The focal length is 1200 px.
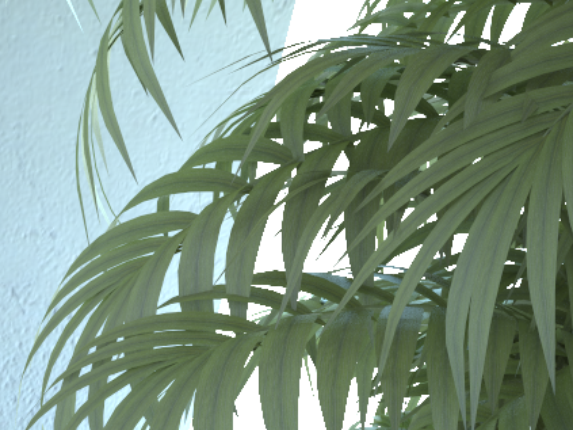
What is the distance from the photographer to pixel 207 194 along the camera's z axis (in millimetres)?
1800

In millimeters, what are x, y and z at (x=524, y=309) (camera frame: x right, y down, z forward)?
(129, 51, 663)

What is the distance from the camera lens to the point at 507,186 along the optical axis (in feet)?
1.42

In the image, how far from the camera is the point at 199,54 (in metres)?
1.61

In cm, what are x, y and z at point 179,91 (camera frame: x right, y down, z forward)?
(-15, -17, 165)

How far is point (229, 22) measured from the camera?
62.5 inches

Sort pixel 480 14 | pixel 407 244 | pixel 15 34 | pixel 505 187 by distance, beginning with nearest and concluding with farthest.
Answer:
1. pixel 505 187
2. pixel 407 244
3. pixel 480 14
4. pixel 15 34

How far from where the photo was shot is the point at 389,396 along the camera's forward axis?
446 mm

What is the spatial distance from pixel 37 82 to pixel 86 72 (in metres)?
0.07

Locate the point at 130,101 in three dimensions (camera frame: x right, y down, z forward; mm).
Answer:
(-214, -156, 1634)

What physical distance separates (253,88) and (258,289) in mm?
1186

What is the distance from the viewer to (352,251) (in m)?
0.54

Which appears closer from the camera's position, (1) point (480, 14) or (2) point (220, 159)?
(2) point (220, 159)

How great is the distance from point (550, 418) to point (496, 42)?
6.7 inches

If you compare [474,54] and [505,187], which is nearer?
[505,187]

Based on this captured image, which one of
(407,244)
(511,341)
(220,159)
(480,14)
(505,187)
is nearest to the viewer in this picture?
(505,187)

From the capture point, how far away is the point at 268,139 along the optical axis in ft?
1.86

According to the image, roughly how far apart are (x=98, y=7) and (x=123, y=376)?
1.10m

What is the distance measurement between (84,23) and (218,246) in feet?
1.61

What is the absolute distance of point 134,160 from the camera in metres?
1.71

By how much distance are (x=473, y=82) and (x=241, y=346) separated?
0.14 metres

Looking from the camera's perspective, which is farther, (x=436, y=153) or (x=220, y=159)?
(x=220, y=159)

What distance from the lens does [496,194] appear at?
44 centimetres
